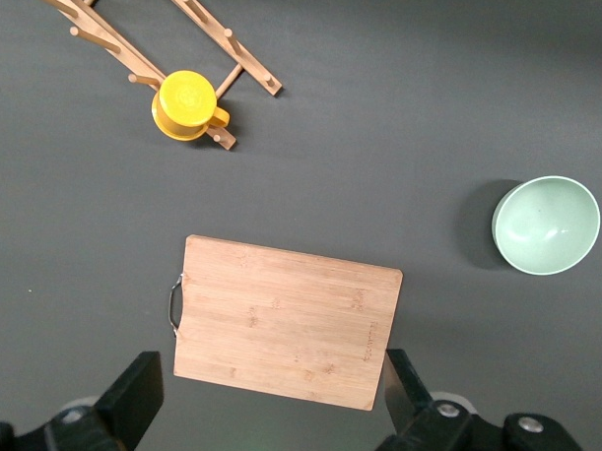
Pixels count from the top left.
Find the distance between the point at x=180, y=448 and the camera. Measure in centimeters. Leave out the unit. 66.2
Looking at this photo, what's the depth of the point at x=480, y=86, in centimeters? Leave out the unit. 53.3
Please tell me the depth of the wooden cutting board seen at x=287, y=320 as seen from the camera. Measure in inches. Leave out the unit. 23.4
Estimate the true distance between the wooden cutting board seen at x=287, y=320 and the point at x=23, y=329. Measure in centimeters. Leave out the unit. 45.5
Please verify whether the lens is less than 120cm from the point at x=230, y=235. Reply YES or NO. YES
